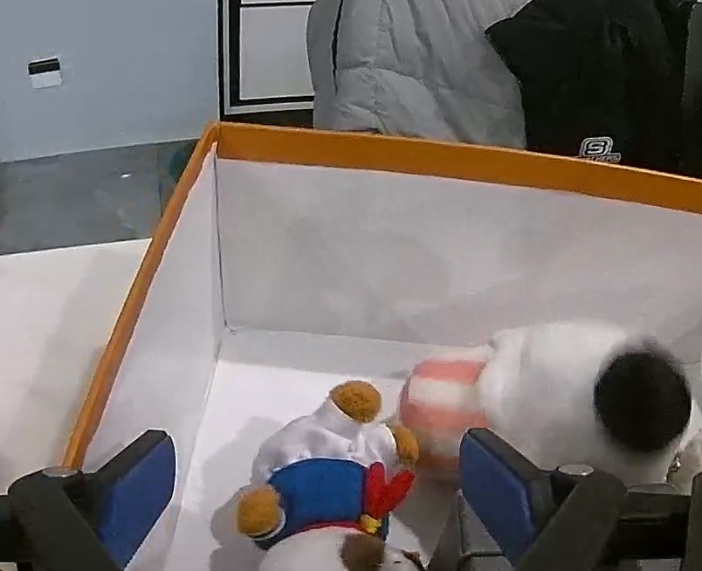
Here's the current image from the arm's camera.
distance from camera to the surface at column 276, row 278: 29.9 centimeters
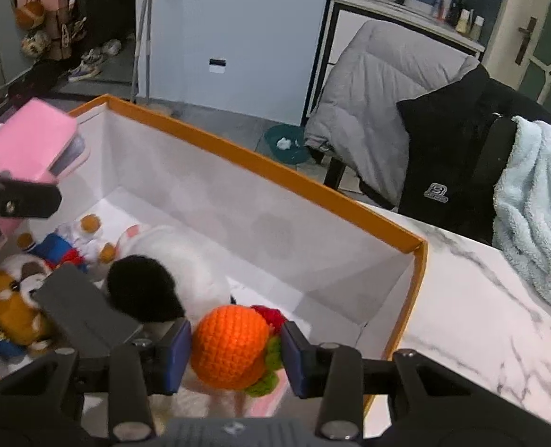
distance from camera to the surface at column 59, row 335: 21.7 centimeters
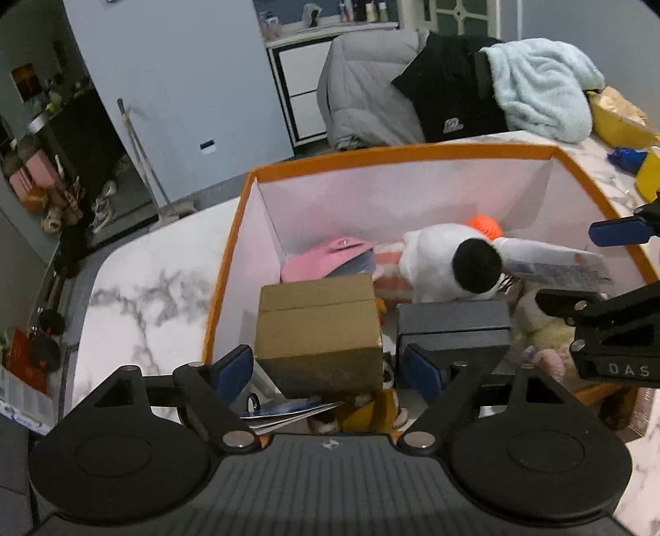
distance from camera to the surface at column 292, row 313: 14.6 centimeters
